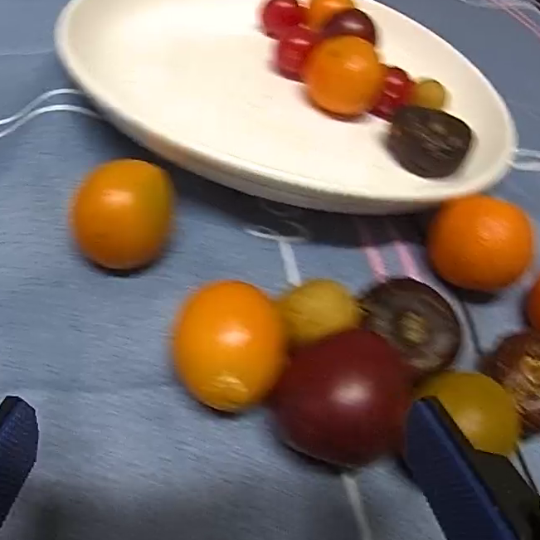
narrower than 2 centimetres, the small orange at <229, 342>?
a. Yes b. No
b. No
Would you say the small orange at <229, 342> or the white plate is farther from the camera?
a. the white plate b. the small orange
a. the white plate
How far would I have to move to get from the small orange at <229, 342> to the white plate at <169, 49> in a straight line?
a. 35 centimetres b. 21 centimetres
b. 21 centimetres
